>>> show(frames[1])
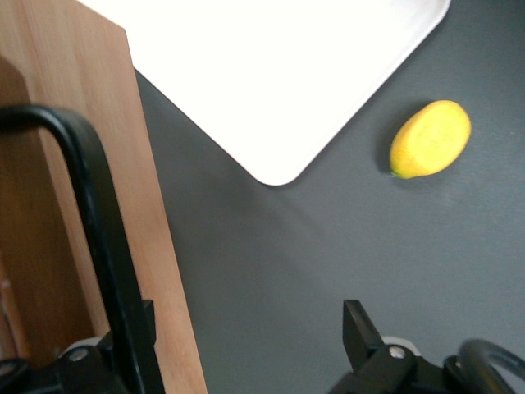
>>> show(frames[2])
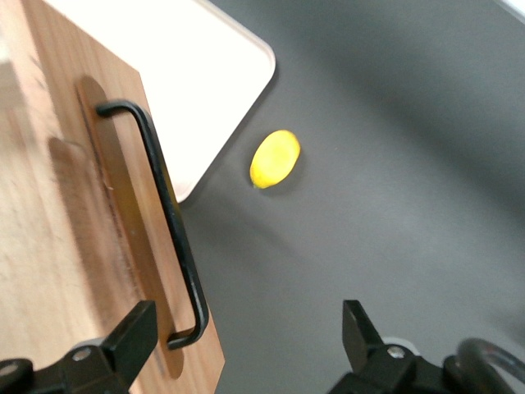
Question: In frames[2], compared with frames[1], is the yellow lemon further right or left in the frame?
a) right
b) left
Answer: b

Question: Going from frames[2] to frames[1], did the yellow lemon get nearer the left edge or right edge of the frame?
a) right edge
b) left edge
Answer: a

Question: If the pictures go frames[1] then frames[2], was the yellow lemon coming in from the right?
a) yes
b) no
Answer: a

